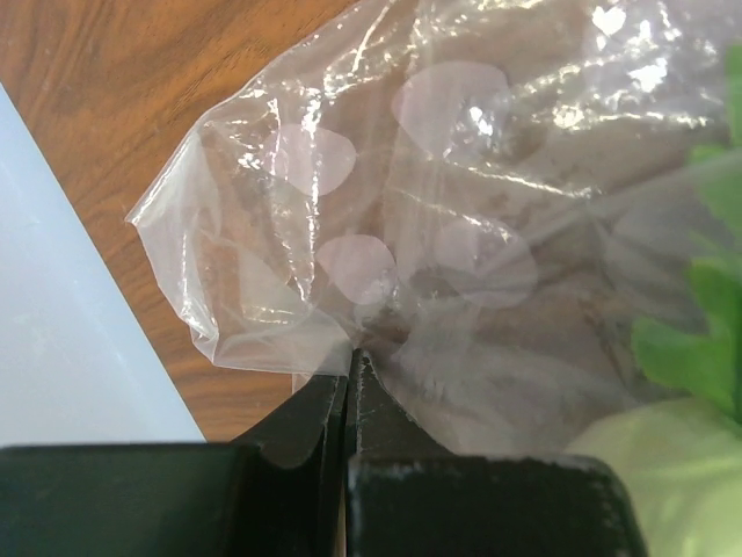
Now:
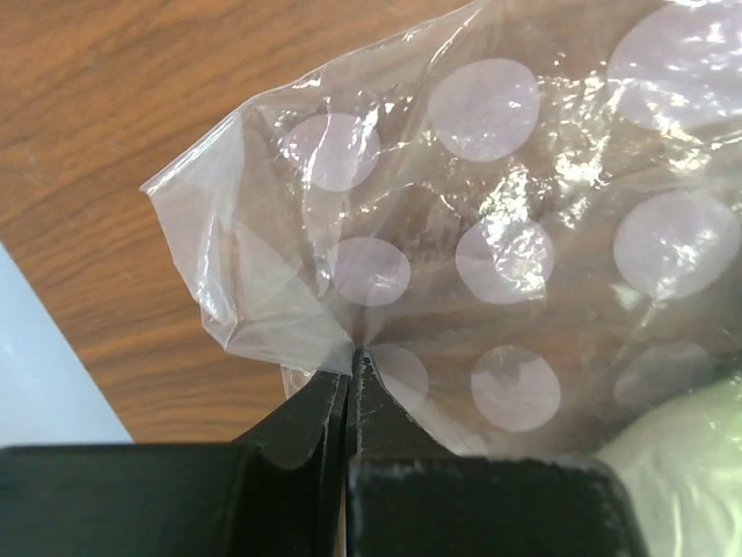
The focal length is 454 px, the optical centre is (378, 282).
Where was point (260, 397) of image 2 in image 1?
hidden
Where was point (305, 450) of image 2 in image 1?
on the gripper
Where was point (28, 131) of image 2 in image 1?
[120, 185]
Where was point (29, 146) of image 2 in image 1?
[121, 197]
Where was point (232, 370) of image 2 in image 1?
[279, 399]
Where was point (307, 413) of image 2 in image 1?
on the gripper
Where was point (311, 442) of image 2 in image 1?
on the gripper
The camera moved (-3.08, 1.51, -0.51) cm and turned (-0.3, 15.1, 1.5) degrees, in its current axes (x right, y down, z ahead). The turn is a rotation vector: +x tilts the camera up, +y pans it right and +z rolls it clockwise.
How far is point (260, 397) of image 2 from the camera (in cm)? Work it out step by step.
Match in image 1: hidden, so can't triangulate
Depth ≈ 18.0 cm
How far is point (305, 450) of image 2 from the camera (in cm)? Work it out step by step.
Match in image 1: it moves with the camera, so can't triangulate
Depth ≈ 7.1 cm
